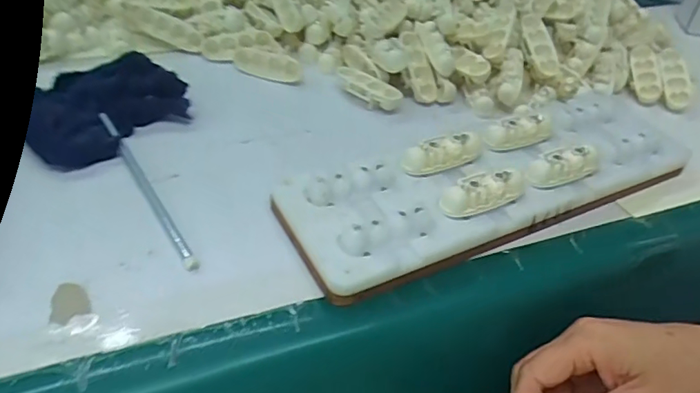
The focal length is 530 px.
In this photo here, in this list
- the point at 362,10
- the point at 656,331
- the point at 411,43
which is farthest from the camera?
the point at 362,10

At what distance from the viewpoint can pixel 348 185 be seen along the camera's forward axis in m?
0.346

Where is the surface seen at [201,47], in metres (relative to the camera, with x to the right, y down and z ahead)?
(-0.140, -0.140, 0.502)

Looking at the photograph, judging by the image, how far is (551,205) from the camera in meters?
0.356

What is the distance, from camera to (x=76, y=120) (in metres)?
0.385

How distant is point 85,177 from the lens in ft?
1.191

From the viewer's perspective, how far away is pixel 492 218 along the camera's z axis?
342 millimetres

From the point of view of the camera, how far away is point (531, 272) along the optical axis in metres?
0.338

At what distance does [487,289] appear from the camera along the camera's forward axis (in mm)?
329

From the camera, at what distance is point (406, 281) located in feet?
1.035

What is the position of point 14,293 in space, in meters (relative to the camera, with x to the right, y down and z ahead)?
(-0.181, 0.052, 0.287)

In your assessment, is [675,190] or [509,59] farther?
[509,59]

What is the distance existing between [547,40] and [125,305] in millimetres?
427

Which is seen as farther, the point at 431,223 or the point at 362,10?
the point at 362,10

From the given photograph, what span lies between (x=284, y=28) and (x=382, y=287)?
30.2 cm

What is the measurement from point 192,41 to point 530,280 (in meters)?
0.367

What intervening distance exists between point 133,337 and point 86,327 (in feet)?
0.084

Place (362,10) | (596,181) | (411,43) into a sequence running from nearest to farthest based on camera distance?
1. (596,181)
2. (411,43)
3. (362,10)

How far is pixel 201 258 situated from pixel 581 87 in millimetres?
368

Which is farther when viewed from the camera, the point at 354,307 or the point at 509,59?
the point at 509,59

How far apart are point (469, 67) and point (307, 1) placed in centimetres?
17.3

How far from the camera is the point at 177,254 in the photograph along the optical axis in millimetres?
317

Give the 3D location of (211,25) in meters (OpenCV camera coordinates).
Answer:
(-0.130, -0.161, 0.500)
